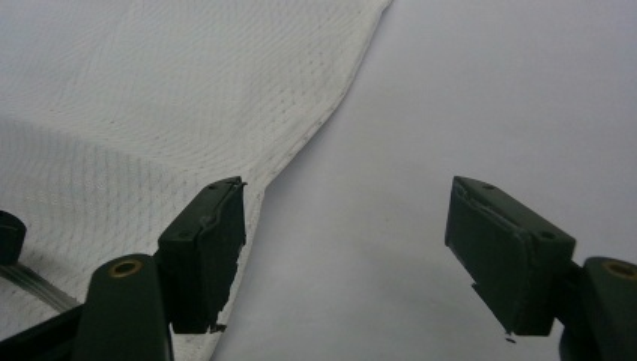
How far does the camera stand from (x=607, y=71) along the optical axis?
0.175 meters

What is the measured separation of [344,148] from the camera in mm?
175

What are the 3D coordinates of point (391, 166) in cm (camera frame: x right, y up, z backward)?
(3.8, 0.7, -16.8)

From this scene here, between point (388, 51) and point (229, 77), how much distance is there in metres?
0.102

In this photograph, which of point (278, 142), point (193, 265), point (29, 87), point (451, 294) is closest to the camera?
point (193, 265)

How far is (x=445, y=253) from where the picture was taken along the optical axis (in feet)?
0.478

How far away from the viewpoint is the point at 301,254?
0.502 ft

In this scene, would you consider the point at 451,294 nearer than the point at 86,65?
Yes

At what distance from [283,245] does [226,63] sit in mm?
130

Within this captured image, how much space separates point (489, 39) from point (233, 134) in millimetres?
163

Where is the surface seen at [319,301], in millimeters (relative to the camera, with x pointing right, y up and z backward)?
(1, -53, -143)

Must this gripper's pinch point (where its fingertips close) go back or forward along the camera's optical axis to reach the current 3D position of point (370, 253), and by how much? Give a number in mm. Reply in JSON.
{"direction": "forward", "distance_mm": 37}

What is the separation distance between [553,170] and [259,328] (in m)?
0.155

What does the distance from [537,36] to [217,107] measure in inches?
7.70

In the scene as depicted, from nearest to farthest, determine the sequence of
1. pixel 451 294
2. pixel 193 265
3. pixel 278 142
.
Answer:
pixel 193 265 → pixel 451 294 → pixel 278 142

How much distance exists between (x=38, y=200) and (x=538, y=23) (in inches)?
12.20

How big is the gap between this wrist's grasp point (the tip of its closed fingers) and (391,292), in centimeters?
5.6

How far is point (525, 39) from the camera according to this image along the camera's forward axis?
192 millimetres

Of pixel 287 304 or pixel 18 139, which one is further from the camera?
pixel 18 139

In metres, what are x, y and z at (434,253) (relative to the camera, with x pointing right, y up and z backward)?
(0.053, -0.033, -0.146)

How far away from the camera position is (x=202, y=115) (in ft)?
0.651

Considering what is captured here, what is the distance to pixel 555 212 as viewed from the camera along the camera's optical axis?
147 millimetres

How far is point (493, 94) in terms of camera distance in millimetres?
178

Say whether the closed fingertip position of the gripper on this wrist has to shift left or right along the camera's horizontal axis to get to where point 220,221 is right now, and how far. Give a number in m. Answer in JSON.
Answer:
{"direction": "left", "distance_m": 0.032}

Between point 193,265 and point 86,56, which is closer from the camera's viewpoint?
point 193,265

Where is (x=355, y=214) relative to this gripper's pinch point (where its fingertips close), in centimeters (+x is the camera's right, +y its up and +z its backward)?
(0.9, -1.0, -4.6)

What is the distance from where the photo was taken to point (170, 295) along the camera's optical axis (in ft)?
0.233
